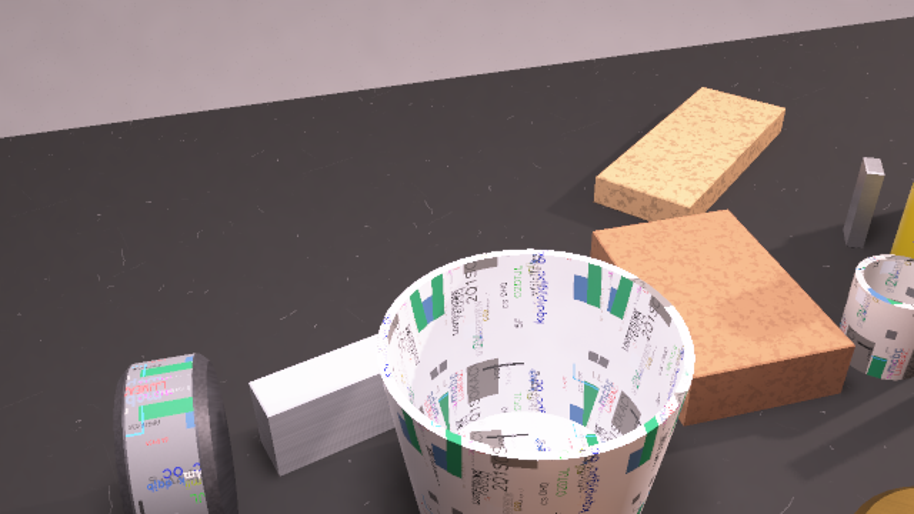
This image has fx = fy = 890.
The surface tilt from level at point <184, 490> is 61 deg.
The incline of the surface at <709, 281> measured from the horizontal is 0 deg.
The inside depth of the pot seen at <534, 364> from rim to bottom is 8.8 cm.
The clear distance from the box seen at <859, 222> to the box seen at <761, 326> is 7.9 cm.
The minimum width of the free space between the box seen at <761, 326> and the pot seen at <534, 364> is 3.2 cm.
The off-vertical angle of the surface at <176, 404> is 75 deg.
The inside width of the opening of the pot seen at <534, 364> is 11.8 cm.
